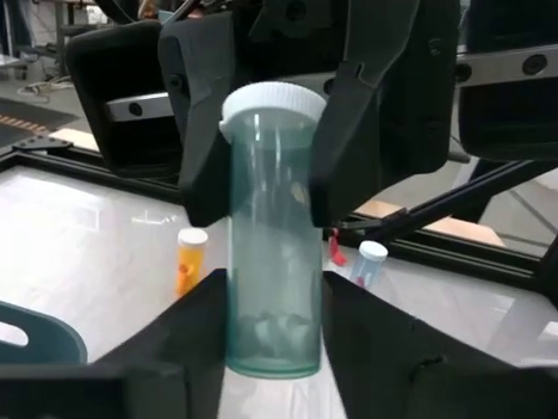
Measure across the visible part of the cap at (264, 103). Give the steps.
Real span ≈ 2.5 cm
Endpoints: (221, 107), (324, 98)
Apparent span = √((324 − 221)² + (107 − 98)²) = 103 px
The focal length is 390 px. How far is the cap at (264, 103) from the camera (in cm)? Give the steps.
Distance from the camera = focal length × real span ÷ apparent span = 390 × 2.5 ÷ 103 = 9.5 cm
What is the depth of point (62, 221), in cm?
43.5
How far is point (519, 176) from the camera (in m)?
0.421
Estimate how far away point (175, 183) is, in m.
0.536
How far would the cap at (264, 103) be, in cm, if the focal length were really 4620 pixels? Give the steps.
Distance from the camera = focal length × real span ÷ apparent span = 4620 × 2.5 ÷ 103 = 112.1 cm
